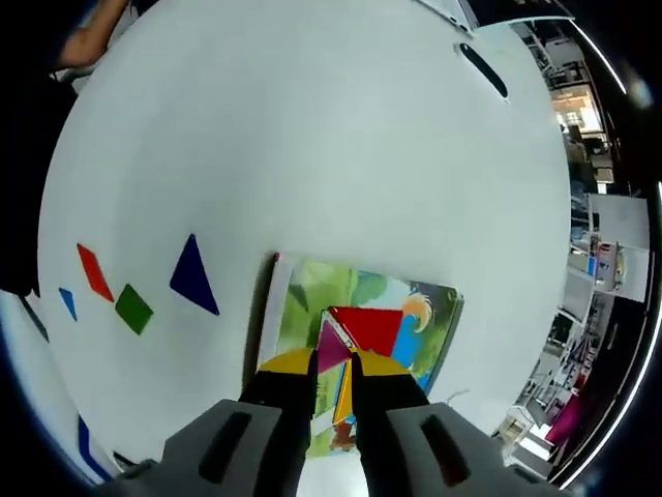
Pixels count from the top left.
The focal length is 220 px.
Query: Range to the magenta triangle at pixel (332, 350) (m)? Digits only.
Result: 0.138
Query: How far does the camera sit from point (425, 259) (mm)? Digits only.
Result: 185
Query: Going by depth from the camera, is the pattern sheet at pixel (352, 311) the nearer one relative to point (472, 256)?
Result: yes
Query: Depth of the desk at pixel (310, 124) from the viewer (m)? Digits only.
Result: 0.142
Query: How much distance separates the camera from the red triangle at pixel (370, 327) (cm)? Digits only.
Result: 14.9
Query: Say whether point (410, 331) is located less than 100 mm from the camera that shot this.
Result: no
